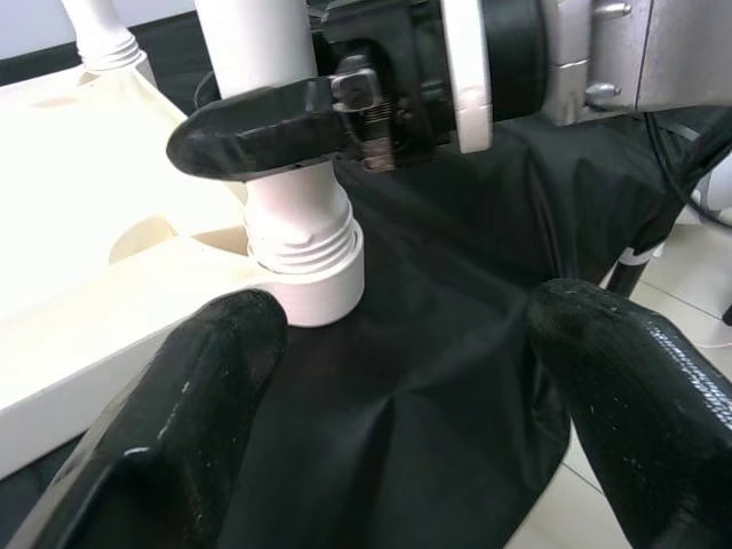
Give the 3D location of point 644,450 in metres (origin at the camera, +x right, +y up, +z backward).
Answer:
(0.038, -0.025, -0.064)

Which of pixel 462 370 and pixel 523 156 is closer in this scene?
pixel 462 370

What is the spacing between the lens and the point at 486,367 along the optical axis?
0.214 meters

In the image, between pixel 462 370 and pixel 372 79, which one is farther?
pixel 462 370

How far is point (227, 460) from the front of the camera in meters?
0.067

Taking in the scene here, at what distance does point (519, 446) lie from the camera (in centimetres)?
19.4

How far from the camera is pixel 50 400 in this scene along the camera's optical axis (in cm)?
16.9

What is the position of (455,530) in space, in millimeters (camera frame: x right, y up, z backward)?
(32, -97, -174)

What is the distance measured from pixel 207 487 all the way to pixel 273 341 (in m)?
0.035

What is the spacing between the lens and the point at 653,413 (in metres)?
0.063

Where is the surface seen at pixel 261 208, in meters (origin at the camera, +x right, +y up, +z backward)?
(-0.044, 0.026, -0.188)

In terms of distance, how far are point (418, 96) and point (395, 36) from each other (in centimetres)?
1.8

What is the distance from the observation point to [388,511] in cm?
17.5

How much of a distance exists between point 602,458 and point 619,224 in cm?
27.3

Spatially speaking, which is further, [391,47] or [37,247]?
[37,247]

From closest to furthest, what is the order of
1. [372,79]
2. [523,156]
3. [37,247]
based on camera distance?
[372,79]
[37,247]
[523,156]

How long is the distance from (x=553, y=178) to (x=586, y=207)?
28 mm

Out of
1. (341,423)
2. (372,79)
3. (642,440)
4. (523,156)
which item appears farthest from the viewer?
(523,156)

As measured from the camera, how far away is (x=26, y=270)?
23.4 cm

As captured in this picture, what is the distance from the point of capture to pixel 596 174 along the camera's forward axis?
0.315 meters

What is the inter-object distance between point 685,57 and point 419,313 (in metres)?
0.148

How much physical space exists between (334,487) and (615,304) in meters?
0.138

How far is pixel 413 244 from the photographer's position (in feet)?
0.890
